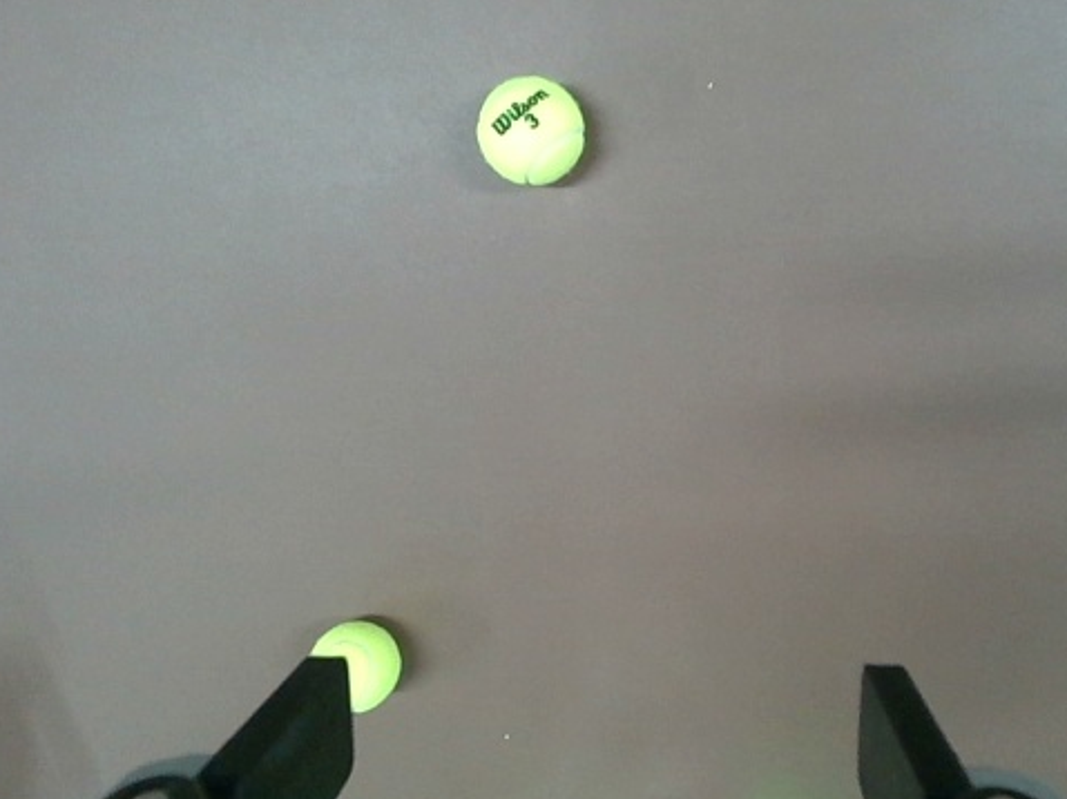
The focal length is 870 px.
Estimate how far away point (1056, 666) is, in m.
0.680
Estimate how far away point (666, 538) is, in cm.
66.2
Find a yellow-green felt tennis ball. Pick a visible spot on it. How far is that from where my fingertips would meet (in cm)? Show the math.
Where the fingertips would meet: at (606, 713), depth ≈ 16.4 cm
Yellow-green felt tennis ball: at (364, 643), depth ≈ 64.4 cm
Ahead = object depth - fingertip depth = 64.4 - 16.4 = 48.0 cm
Right of the fingertips ≈ -21.1 cm
Down from the fingertips ≈ 13.0 cm
Total distance = sqrt(ahead^2 + right^2 + down^2) = sqrt(48.0^2 + (-21.1)^2 + 13.0^2) = 54.0 cm
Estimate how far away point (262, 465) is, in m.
0.655
